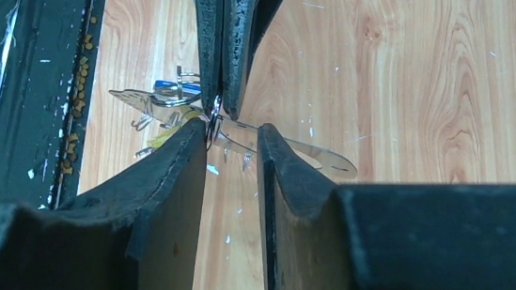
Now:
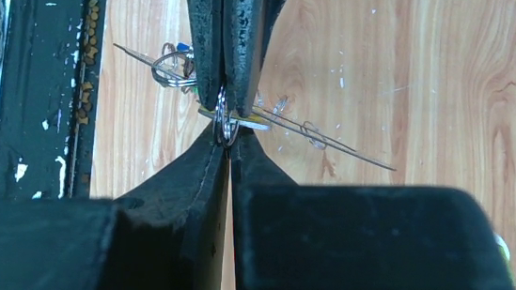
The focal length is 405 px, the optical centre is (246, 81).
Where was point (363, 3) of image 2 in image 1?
[327, 61]
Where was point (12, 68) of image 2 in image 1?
[3, 119]
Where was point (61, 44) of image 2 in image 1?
[52, 97]
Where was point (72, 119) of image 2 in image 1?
[58, 169]
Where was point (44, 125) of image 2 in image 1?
[30, 174]
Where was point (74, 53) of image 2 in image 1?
[64, 105]
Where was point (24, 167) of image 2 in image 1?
hidden
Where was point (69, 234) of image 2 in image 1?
on the gripper
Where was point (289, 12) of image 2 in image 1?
[263, 69]
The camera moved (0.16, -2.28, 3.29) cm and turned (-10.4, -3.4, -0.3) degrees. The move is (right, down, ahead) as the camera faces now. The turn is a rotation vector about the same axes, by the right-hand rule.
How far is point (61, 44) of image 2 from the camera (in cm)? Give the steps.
Match in image 1: (52, 97)
Lens distortion: small
Corrected for the turn = (52, 97) rotated by (10.4, 3.4, 0.3) degrees = (79, 23)
Parallax in y = 23 − 44 = -21 px
Pixels from centre = 23 − 81 = -58 px
Depth = (focal length × move down − pixels from centre × move ahead) / parallax = (405 × (-2.28) − (-58) × 3.29) / (-21) = (-923.4 − (-190.82)) / (-21) = -732.58 / (-21) = 34.9 cm
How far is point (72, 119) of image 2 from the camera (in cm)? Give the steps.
Match in image 1: (58, 169)
Lens distortion: small
Corrected for the turn = (58, 169) rotated by (10.4, 3.4, 0.3) degrees = (90, 92)
Parallax in y = 92 − 119 = -27 px
Pixels from centre = 92 − 81 = 11 px
Depth = (focal length × move down − pixels from centre × move ahead) / parallax = (405 × (-2.28) − 11 × 3.29) / (-27) = (-923.4 − 36.19) / (-27) = -959.59 / (-27) = 35.5 cm
